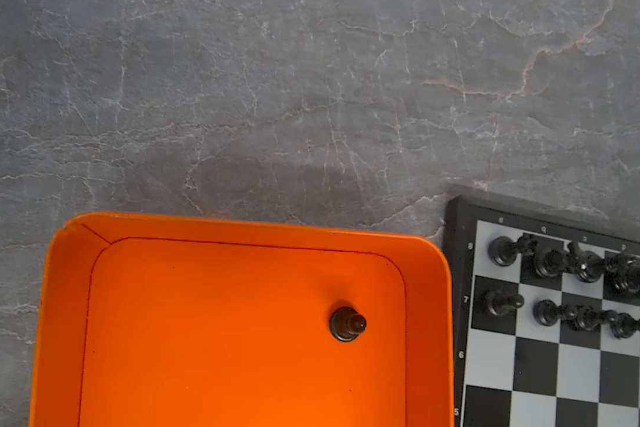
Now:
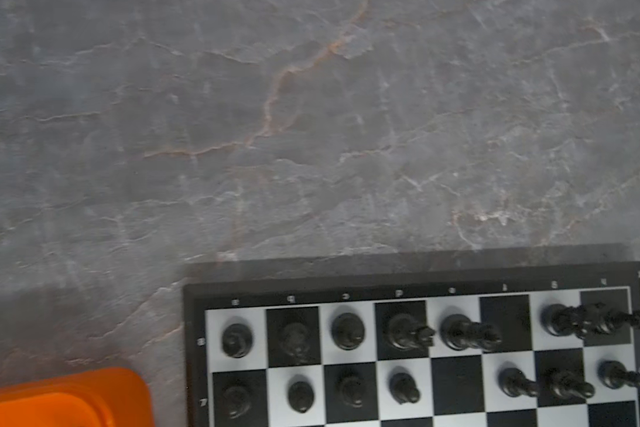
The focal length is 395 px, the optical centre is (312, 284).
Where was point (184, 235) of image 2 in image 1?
[448, 157]
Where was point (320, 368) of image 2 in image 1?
[559, 294]
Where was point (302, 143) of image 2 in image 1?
[547, 110]
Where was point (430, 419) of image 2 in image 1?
[637, 359]
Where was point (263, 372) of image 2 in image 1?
[516, 285]
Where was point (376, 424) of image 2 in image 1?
[597, 353]
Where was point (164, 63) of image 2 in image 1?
[450, 13]
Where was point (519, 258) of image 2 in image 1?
out of view
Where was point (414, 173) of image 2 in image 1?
[626, 159]
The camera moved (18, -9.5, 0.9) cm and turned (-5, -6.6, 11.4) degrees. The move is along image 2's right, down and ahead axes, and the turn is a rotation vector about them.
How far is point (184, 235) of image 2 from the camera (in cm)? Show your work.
Match in image 1: (448, 157)
Lens distortion: small, but non-square pixels can throw off triangulation
Depth by eye ≈ 24.0 cm
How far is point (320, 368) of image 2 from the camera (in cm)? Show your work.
Match in image 1: (559, 294)
Lens distortion: small
With the camera's turn undone = (559, 294) rotated by (5, 6.6, -11.4) degrees = (623, 201)
Disparity in x = 623 - 320 = 303 px
Pixels from centre = 623 - 312 = 311 px
Depth = (focal length * move right - pixels from centre * move ahead) / disparity = (395 * 18 - 311 * 0.9) / 303 = (7110 - 279.9) / 303 = 6830.1 / 303 = 22.5 cm
